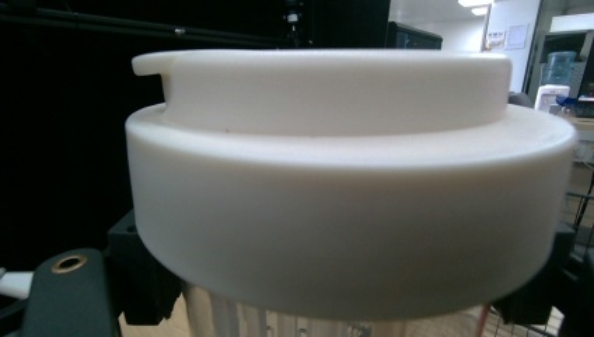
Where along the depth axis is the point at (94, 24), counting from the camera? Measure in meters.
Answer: 0.82 meters
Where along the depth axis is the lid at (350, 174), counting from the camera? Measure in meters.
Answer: 0.05 meters
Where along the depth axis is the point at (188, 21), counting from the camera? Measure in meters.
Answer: 1.03 meters
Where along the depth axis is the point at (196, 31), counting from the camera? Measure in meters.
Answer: 1.02 meters
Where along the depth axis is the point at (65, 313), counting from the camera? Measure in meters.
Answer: 0.06 meters
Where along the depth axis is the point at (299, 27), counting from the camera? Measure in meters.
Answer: 1.34 meters
